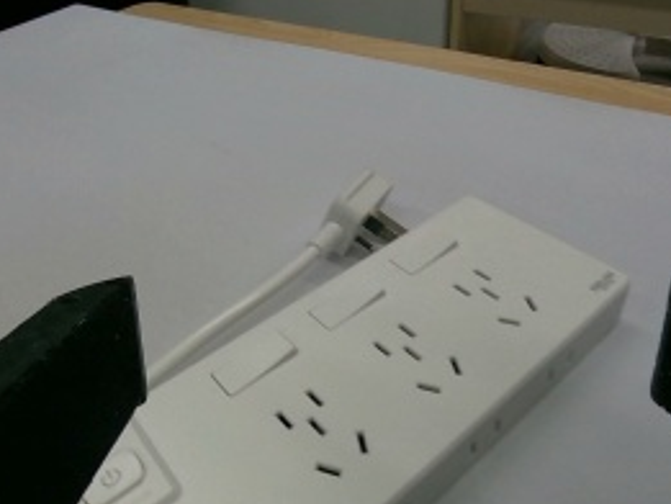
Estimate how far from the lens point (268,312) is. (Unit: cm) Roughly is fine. 25
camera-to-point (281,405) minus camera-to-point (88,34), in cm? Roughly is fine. -39
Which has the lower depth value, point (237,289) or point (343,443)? point (343,443)
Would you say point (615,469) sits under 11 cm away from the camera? no
